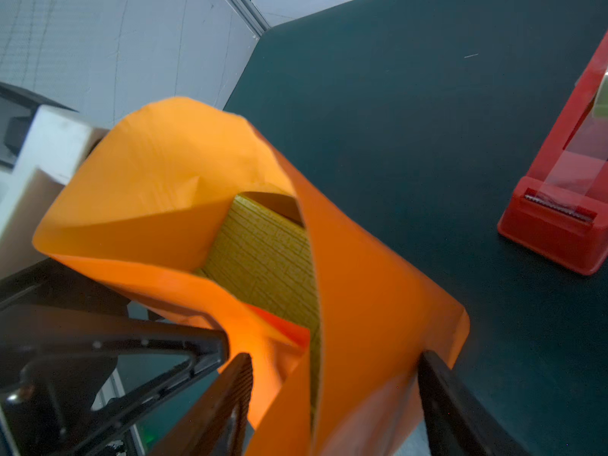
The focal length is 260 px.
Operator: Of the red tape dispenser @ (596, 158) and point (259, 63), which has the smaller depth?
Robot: the red tape dispenser @ (596, 158)
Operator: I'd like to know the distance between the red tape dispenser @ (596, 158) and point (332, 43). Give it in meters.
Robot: around 0.427 m
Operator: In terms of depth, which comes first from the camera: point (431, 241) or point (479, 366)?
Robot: point (479, 366)
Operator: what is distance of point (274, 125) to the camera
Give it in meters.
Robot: around 0.455 m
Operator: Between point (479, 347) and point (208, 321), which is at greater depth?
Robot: point (479, 347)
